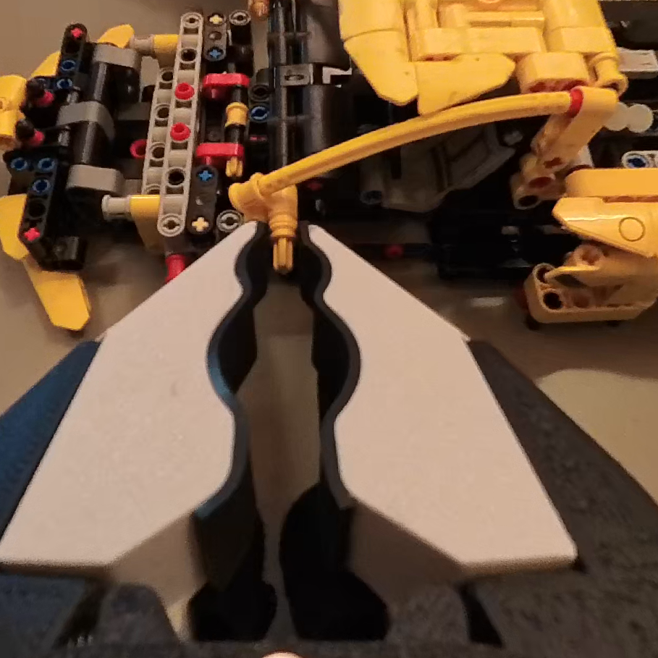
i need the depth for pixel (507, 64)
No need to be exact. -> Approx. 5 in.
I need the actual distance from pixel (464, 390) to pixel (591, 363), not the on-screen one. No need to be exact. -> Approx. 4 in.
Can you measure pixel (213, 529) to pixel (260, 90)? No need to be exact. -> Approx. 5 in.
